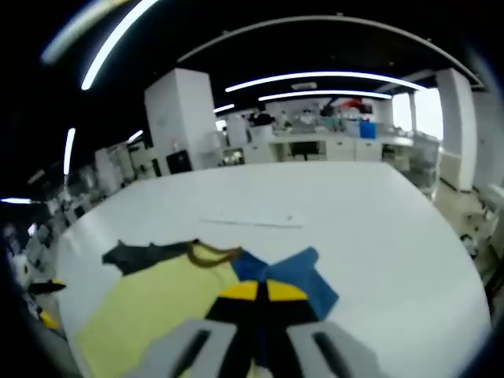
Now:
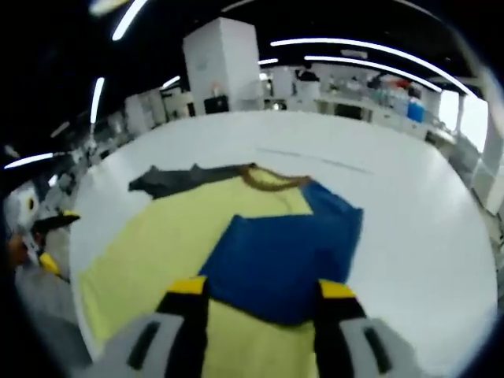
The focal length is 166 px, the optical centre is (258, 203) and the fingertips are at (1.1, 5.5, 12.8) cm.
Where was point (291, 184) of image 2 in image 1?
[225, 259]
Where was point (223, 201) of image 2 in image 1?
[173, 279]
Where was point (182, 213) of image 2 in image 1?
[144, 288]
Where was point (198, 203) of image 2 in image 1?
[155, 280]
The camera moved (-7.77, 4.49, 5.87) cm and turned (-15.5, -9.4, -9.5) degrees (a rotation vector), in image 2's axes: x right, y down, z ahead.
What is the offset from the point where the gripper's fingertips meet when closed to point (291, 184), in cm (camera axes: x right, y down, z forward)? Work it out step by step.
Same point in image 1: (225, 259)
Lens distortion: too large to triangulate
Depth by eye ≈ 27.0 cm
Right of the camera ≈ 5.6 cm
Down from the camera ≈ -3.2 cm
Offset = (right, down, depth) - fingertips = (5.6, -3.2, 27.0) - (1.1, 5.5, 12.8) = (4.5, -8.7, 14.2) cm
Would closing now pinch that exact spot? no
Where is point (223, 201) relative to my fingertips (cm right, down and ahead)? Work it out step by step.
Same point in image 1: (173, 279)
Lens distortion: too large to triangulate
Depth by eye ≈ 26.2 cm
Right of the camera = (x - centre x) * depth / focal length = (223 - 258) * 26.2 / 166 = -5.5 cm
Down from the camera = (y - centre y) * depth / focal length = (201 - 203) * 26.2 / 166 = -0.3 cm
Offset = (right, down, depth) - fingertips = (-5.5, -0.3, 26.2) - (1.1, 5.5, 12.8) = (-6.6, -5.8, 13.4) cm
Would closing now pinch that exact spot? no
